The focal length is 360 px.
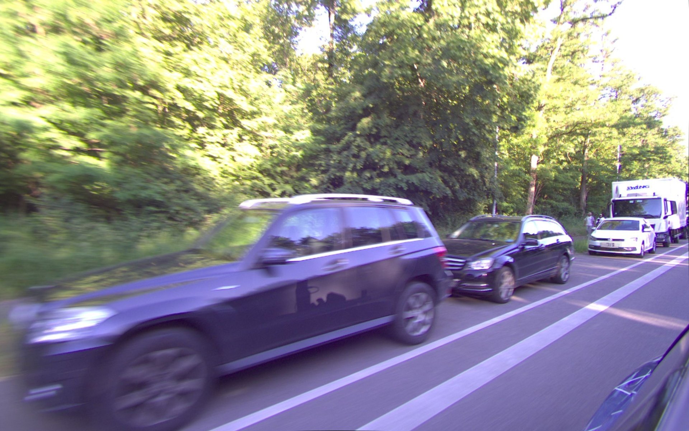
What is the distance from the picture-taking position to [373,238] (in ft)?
15.3

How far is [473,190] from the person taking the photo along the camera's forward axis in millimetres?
16841

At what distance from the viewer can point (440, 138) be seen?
569 inches

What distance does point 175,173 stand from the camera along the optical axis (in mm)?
10646

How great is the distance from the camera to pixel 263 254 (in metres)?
4.57

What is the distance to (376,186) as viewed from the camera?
1427cm

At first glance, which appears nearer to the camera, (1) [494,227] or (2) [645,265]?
(1) [494,227]

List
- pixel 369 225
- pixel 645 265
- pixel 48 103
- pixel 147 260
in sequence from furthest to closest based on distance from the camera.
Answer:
pixel 645 265 > pixel 48 103 > pixel 369 225 > pixel 147 260

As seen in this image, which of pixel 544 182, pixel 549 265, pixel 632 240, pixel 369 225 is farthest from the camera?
pixel 544 182

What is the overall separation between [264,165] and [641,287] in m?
12.8

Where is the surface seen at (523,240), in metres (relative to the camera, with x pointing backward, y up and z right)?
(-6.65, -0.52, 3.42)

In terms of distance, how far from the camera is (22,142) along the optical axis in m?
8.43

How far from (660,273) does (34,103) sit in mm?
16302

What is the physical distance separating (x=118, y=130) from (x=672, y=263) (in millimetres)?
16579

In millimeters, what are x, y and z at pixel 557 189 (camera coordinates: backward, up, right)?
(-32275, 1953, 19736)

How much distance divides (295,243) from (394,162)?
11.2 m

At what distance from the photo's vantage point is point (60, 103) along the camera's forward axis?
8.04m

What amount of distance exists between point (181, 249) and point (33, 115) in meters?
6.44

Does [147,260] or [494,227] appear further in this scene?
[494,227]

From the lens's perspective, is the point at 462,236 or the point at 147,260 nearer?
the point at 147,260

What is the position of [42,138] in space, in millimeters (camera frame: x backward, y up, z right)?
(-9135, 1789, -7635)

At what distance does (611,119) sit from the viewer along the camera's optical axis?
22.2 meters

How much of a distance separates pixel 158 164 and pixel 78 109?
3177 millimetres
